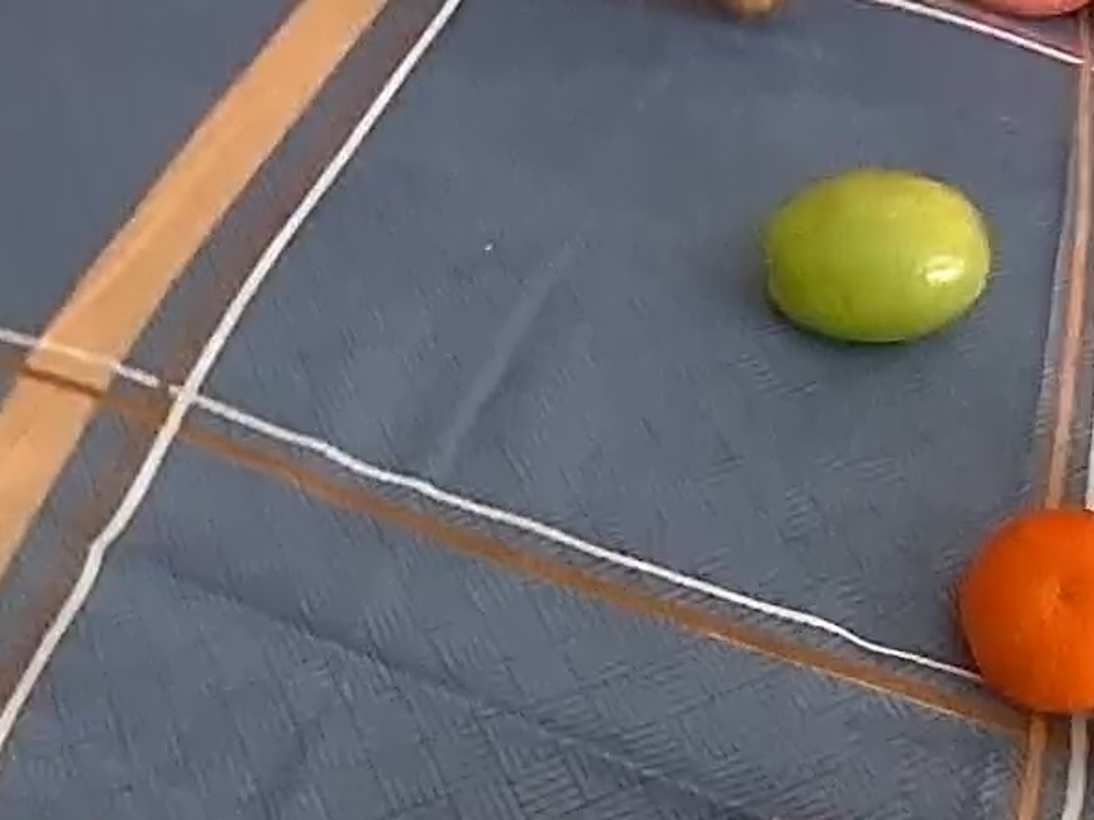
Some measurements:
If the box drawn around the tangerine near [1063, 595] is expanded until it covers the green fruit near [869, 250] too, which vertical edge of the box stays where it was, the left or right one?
right
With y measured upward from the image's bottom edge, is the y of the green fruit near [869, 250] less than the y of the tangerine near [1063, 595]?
no
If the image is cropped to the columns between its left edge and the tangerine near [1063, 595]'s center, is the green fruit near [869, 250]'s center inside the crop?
yes
